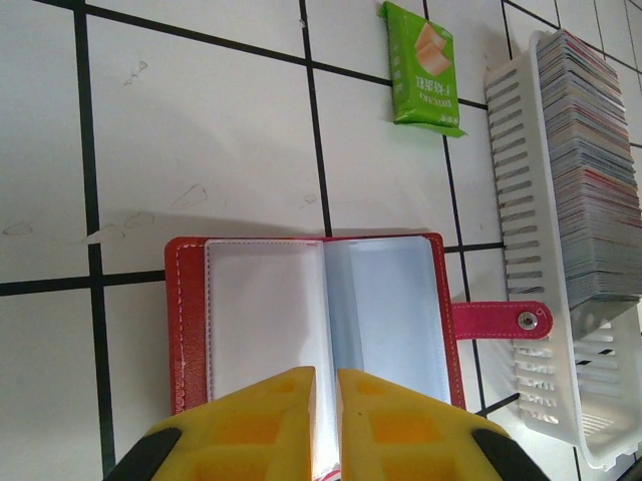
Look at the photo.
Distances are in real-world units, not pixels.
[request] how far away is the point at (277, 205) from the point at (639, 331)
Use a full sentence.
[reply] The distance separating the point at (639, 331) and the point at (277, 205) is roughly 28.1 centimeters.
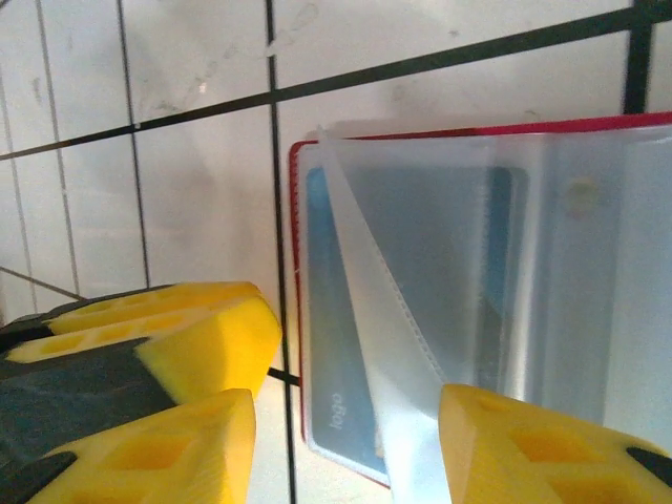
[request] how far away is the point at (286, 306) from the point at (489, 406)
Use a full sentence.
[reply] The distance separating the point at (489, 406) and the point at (286, 306) is roughly 8.6 centimeters.
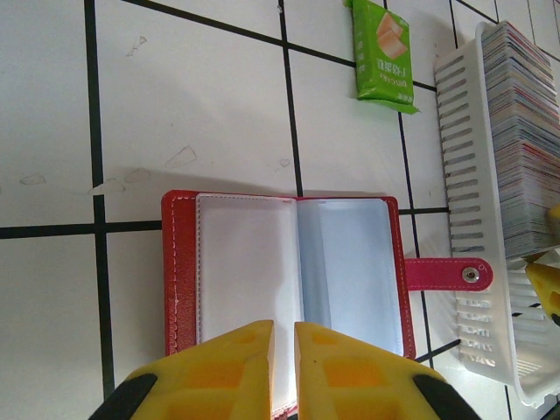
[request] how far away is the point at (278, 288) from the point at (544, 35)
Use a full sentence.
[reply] The distance separating the point at (544, 35) and the point at (278, 288) is roughly 53.2 centimeters.
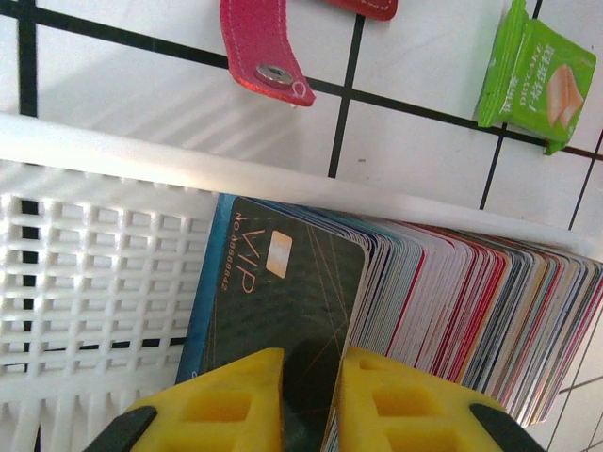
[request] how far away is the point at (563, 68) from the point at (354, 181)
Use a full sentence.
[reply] The distance separating the point at (354, 181) and the point at (563, 68) is roughly 11.9 centimeters.
